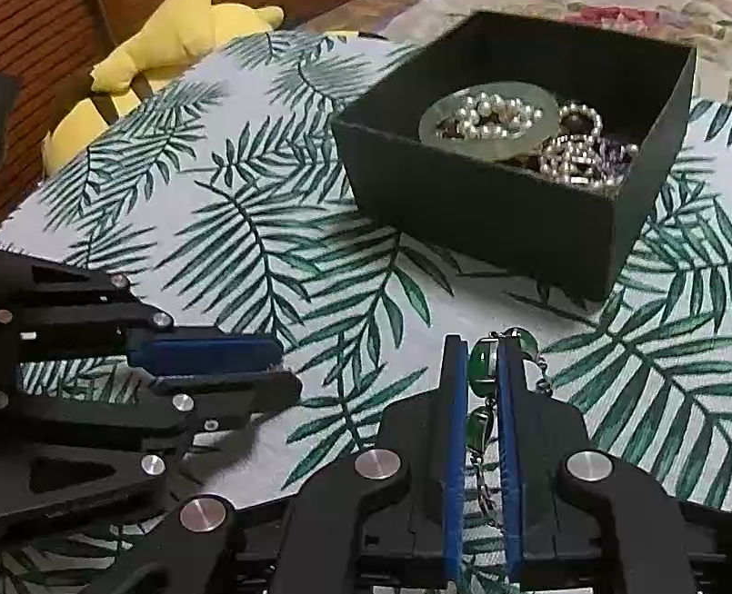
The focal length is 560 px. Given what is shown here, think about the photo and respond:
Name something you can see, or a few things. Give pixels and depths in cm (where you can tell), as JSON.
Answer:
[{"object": "black box", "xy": [514, 206], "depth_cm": 19.7}, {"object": "green-stone chain necklace", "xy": [483, 368]}]

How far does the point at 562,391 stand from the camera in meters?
0.189

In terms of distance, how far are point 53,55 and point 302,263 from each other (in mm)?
874

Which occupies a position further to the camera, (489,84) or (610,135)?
(489,84)

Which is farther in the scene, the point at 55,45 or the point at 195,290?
the point at 55,45

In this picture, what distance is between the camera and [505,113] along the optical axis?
0.264m

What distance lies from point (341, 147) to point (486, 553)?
0.174 metres

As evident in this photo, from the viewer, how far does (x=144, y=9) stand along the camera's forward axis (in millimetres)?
893

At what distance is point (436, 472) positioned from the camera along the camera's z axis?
85 millimetres

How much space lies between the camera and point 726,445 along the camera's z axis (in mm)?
156

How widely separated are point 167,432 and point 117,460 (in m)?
0.021

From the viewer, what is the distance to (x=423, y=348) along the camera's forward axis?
0.716 feet

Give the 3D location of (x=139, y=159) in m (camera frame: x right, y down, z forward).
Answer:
(-0.168, -0.092, 0.376)

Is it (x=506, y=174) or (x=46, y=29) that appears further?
(x=46, y=29)

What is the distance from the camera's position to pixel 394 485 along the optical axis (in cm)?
8.1

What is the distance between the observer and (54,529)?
4.94 inches

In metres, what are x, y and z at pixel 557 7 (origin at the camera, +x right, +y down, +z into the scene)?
(0.402, -0.630, 1.051)

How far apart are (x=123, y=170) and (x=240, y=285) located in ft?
0.583
